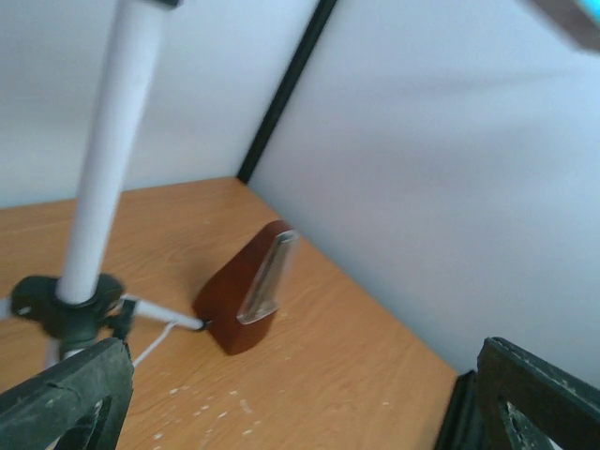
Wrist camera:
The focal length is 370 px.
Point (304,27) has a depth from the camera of 81.4 cm.
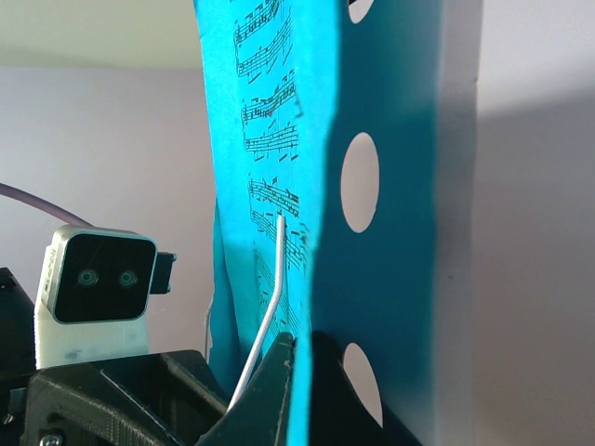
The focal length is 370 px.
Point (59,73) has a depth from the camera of 68.0 cm.
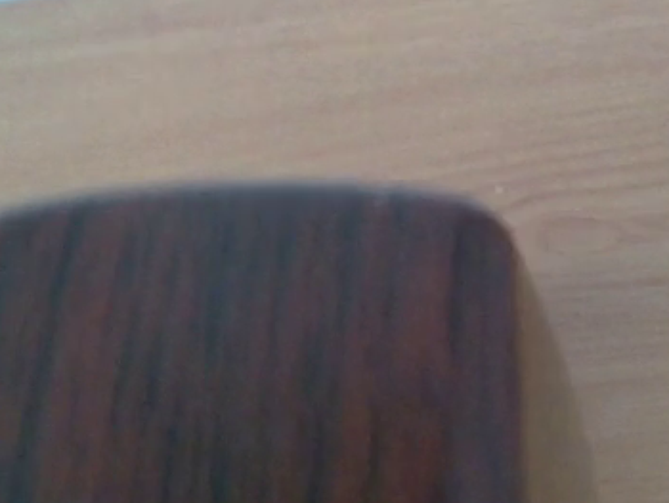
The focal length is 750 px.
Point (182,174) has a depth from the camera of 32.7 cm.
